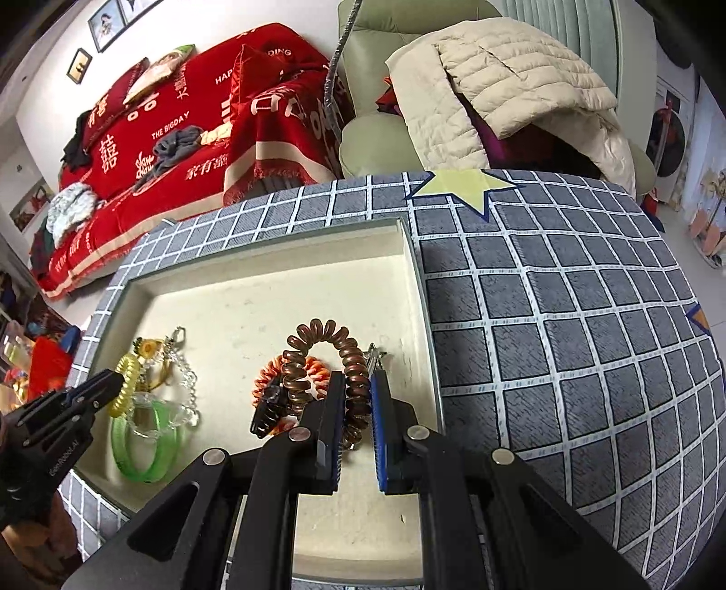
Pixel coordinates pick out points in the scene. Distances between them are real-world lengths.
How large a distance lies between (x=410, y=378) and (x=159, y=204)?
1.169m

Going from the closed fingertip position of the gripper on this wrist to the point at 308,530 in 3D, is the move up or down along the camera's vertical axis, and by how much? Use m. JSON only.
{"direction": "down", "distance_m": 0.081}

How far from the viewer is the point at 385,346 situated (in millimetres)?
172

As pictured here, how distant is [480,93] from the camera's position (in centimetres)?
33.3

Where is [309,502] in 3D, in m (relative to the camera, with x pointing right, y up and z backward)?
(-0.025, -0.103, -0.123)

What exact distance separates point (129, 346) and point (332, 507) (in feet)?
0.828

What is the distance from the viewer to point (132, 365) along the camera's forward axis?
0.155 metres

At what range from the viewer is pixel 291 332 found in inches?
7.46

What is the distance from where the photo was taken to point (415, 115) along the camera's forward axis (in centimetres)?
44.9

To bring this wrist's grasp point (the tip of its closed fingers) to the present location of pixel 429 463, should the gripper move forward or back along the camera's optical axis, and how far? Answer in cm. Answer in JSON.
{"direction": "back", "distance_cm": 6.6}

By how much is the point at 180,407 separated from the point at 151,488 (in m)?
0.073

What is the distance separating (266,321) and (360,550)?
16.4 centimetres

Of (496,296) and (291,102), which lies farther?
(291,102)

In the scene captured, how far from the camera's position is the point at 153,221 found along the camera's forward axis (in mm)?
895

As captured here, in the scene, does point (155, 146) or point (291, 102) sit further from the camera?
point (155, 146)

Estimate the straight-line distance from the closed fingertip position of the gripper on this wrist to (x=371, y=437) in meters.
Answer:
0.035

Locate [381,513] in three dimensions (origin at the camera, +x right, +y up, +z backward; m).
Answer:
(0.013, -0.104, -0.115)

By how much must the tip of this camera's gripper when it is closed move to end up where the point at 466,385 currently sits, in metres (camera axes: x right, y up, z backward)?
(0.062, -0.007, -0.018)

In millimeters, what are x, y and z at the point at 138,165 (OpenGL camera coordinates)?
(-1331, 886, -1150)

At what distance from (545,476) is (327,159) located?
85.1 centimetres

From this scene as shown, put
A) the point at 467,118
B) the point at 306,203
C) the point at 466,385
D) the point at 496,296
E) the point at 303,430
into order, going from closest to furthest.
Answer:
the point at 303,430 < the point at 466,385 < the point at 496,296 < the point at 306,203 < the point at 467,118

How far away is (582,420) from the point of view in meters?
0.114

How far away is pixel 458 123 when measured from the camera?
0.385m

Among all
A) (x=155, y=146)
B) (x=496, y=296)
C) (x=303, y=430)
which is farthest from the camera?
(x=155, y=146)

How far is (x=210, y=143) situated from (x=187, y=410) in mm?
1253

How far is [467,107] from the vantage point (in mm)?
374

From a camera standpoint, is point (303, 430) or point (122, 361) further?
point (122, 361)
